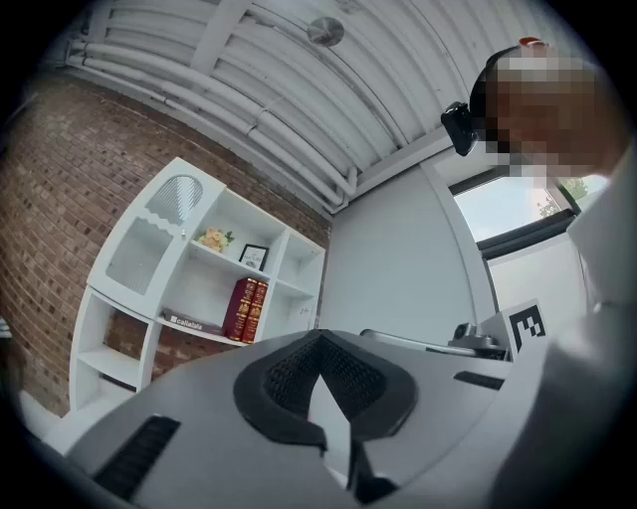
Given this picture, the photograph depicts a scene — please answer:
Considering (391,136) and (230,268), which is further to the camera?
(391,136)

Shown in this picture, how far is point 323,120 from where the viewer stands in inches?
41.88

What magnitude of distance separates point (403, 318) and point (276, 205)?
125.8 centimetres

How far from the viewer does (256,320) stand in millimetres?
581

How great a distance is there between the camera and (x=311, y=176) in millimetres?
1165

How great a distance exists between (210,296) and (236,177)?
91.0 centimetres

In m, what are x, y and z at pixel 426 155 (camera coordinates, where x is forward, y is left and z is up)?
(0.987, -0.927, 0.859)

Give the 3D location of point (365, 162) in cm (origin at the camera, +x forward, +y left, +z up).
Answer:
(135.4, -48.1, 94.7)

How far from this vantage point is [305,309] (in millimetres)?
816

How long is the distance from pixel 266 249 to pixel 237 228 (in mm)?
235

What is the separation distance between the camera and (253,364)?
6.0cm

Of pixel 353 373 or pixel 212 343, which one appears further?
pixel 212 343

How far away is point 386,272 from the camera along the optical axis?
97.5 centimetres

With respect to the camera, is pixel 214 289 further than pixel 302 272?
No

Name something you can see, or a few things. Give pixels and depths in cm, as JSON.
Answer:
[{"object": "red books", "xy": [246, 309], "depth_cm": 57.1}]

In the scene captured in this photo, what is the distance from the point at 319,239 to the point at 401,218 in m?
0.772

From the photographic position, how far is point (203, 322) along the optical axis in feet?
1.694

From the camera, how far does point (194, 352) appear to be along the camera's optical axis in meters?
0.566
